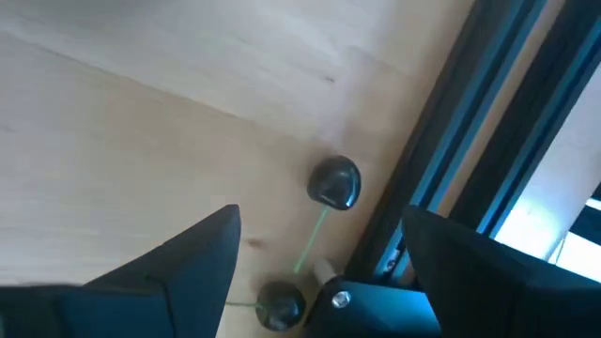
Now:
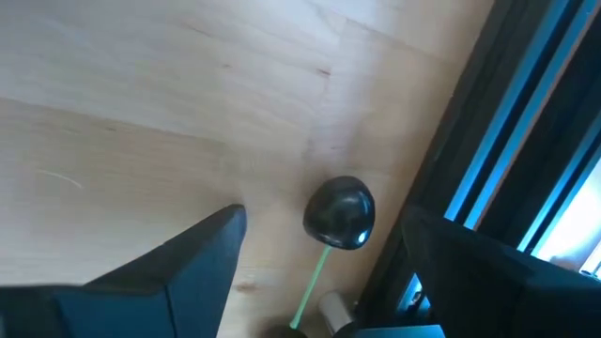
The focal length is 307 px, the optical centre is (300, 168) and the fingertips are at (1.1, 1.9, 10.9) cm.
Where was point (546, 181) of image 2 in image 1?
[495, 177]
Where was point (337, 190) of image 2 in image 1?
[333, 163]
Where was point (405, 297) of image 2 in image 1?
[382, 261]
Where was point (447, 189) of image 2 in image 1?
[417, 174]
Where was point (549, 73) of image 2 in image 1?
[494, 87]
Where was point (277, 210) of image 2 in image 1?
[287, 178]
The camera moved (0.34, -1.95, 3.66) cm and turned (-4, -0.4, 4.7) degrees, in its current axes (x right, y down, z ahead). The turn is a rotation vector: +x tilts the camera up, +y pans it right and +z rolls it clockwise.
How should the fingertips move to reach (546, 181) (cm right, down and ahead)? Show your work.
In image 1: (495, 177)
Lens distortion: small
With the camera's turn undone = (495, 177) rotated by (4, 0.4, -4.7) degrees = (498, 139)
Shift in x = 498 - 546 = -48 px
Pixels from centre = 498 - 300 = 198 px
Depth = (focal length × move right - pixels from centre × move ahead) / shift = (307 × 0.34 - 198 × 3.66) / (-48) = (104.38 - 724.68) / (-48) = -620.3 / (-48) = 12.9 cm
Right of the camera ≈ 10.5 cm
Down from the camera ≈ 0.5 cm
Offset = (right, down, depth) - fingertips = (10.5, 0.5, 12.9) - (1.1, 1.9, 10.9) = (9.4, -1.4, 2.0) cm
Would the fingertips close on that exact spot? no
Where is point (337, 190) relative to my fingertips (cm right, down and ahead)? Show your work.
In image 1: (333, 163)
Lens distortion: small
With the camera's turn undone = (333, 163) rotated by (4, 0.4, -4.7) degrees = (334, 139)
Shift in y = 139 - 190 = -51 px
Pixels from centre = 139 - 168 = -29 px
Depth = (focal length × move down - pixels from centre × move ahead) / shift = (307 × (-1.95) - (-29) × 3.66) / (-51) = (-598.65 - (-106.14)) / (-51) = -492.51 / (-51) = 9.7 cm
Right of the camera = (x - centre x) × depth / focal length = (337 - 300) × 9.7 / 307 = 1.2 cm
Down from the camera = (y - centre y) × depth / focal length = (190 - 168) × 9.7 / 307 = 0.7 cm
Offset = (right, down, depth) - fingertips = (1.2, 0.7, 9.7) - (1.1, 1.9, 10.9) = (0.1, -1.2, -1.2) cm
Would the fingertips close on that exact spot? maybe
